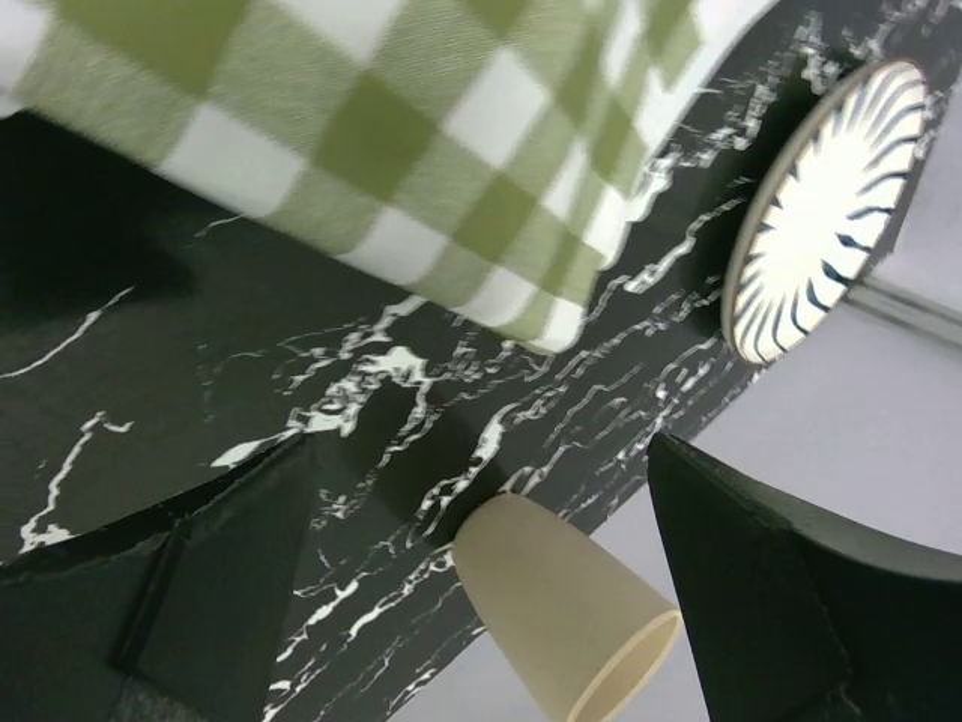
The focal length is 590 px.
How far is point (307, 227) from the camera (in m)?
0.14
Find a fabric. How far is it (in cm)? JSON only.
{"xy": [456, 146], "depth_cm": 15.3}
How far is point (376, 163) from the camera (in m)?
0.14
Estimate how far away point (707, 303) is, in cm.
37.0
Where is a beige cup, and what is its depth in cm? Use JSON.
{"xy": [582, 630], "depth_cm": 25.4}
